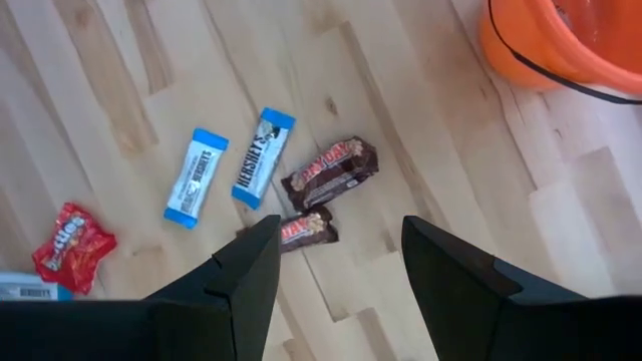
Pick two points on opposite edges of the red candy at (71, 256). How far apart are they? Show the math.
Physical size ≈ 6.9 cm
Opposite edges: (56, 281), (94, 220)
Apparent size = √((94 − 56)² + (281 − 220)²) = 72 px
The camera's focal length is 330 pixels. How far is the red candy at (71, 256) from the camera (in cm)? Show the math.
Distance = focal length × physical size / apparent size = 330 × 6.9 / 72 = 31.6 cm
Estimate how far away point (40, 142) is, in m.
0.333
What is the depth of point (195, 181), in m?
0.313
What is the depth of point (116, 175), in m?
0.330
